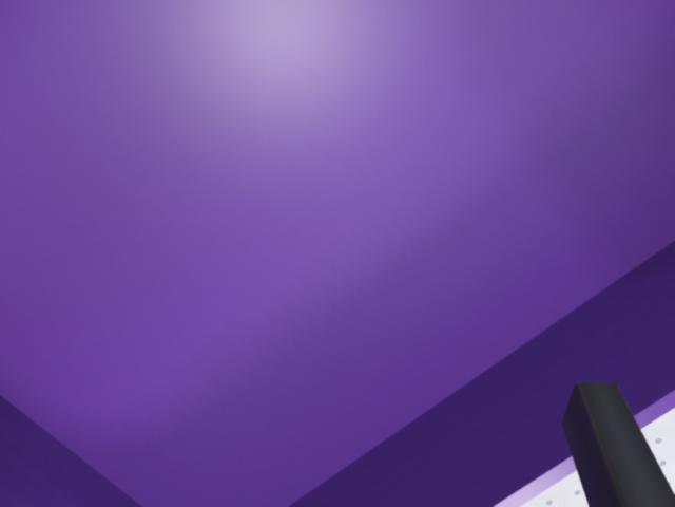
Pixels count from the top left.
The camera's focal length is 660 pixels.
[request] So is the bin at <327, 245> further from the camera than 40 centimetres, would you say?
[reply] nope
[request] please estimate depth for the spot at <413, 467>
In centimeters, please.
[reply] 25.7 centimetres
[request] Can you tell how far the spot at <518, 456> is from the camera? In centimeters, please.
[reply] 22.8 centimetres
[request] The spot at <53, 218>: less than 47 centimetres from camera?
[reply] yep
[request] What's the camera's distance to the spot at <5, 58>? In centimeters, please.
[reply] 20.9 centimetres
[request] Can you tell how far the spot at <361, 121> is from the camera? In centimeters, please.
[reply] 22.7 centimetres
